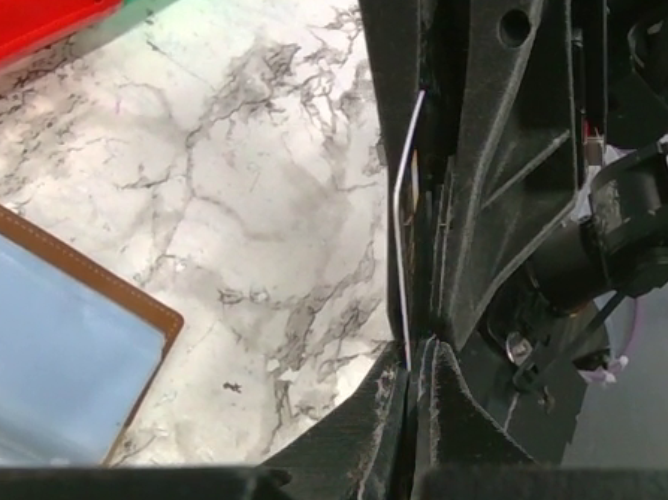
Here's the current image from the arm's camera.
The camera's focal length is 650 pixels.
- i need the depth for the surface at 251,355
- Depth: 337 millimeters.
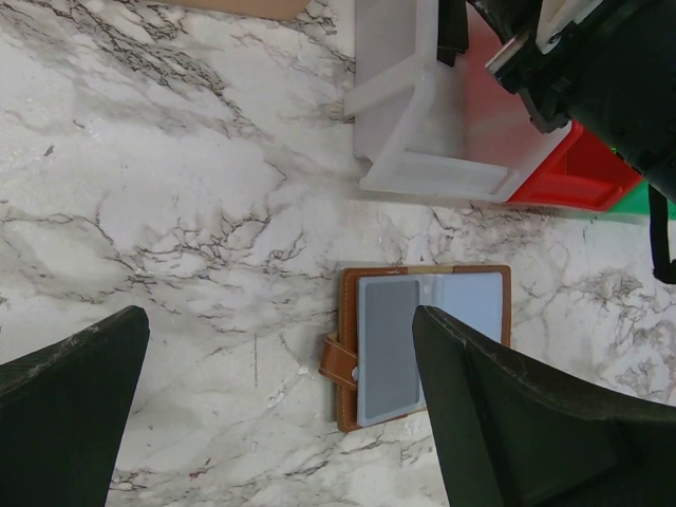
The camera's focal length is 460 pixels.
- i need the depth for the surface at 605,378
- Depth: 453 millimeters.
